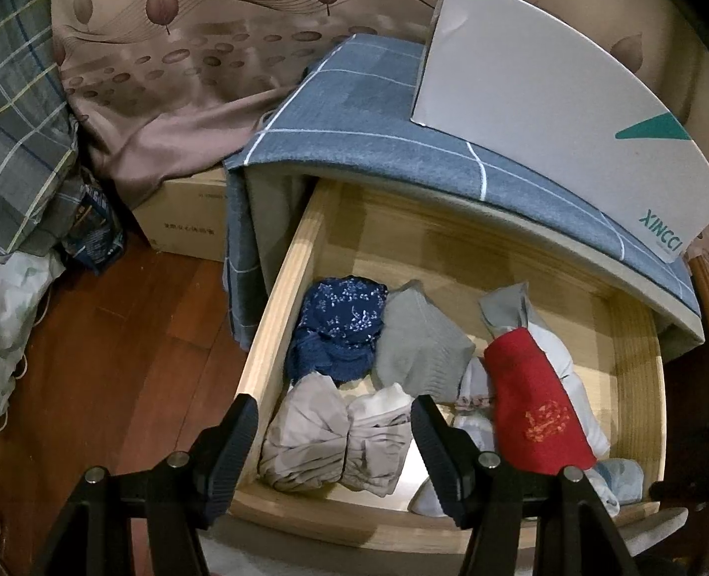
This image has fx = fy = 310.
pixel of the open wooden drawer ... (284, 291)
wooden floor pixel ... (114, 371)
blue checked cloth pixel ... (388, 132)
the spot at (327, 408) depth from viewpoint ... 17.5 centimeters
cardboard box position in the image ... (184, 217)
